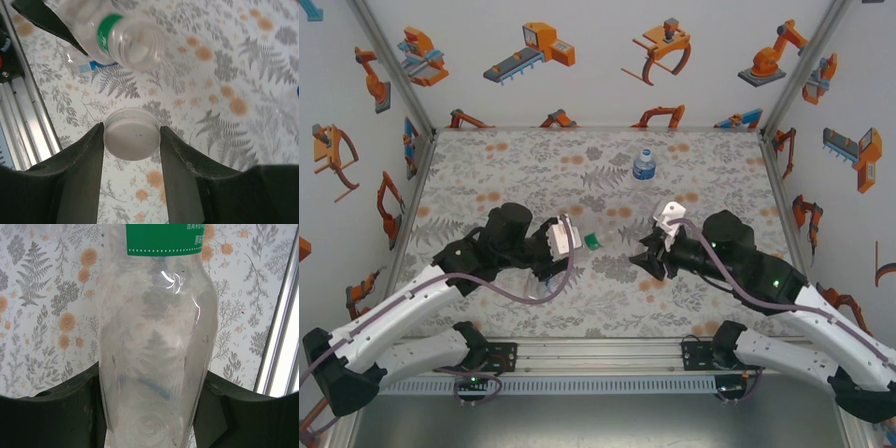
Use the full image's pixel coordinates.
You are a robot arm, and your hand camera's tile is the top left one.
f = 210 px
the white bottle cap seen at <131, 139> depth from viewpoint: 0.14 m.
